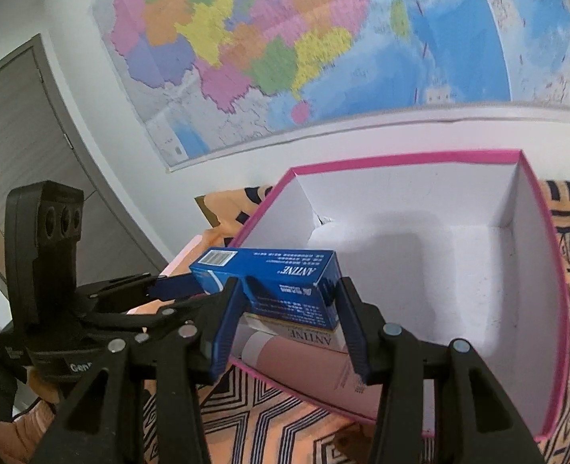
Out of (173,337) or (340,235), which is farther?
(340,235)

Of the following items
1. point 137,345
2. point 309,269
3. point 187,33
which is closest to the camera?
point 137,345

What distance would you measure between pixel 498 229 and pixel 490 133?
0.367 feet

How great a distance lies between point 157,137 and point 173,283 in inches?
21.84

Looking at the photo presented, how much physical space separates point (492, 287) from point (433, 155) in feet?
0.492

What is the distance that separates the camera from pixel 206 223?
75.7 cm

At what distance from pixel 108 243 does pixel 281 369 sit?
1.335m

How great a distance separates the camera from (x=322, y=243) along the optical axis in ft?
1.138

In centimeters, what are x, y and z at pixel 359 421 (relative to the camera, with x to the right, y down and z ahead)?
(5.7, 14.8, 14.3)

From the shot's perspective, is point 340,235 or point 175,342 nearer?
point 175,342

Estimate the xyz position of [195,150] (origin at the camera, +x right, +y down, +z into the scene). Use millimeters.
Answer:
(-208, -186, 517)

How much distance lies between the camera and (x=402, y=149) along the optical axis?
270 mm

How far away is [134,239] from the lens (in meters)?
1.241

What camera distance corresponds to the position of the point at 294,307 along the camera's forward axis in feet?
0.412

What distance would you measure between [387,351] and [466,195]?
0.235 metres

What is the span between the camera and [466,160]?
0.189m

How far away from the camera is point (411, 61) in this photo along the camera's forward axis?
18.6 centimetres

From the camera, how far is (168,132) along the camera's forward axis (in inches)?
20.64

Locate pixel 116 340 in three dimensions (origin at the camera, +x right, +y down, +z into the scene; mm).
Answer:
(-59, 39, 65)

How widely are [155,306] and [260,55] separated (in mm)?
448

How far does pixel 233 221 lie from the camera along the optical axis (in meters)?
0.545

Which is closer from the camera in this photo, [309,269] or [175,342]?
[175,342]

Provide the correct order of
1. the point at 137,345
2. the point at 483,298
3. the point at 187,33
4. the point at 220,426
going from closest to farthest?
1. the point at 137,345
2. the point at 483,298
3. the point at 220,426
4. the point at 187,33
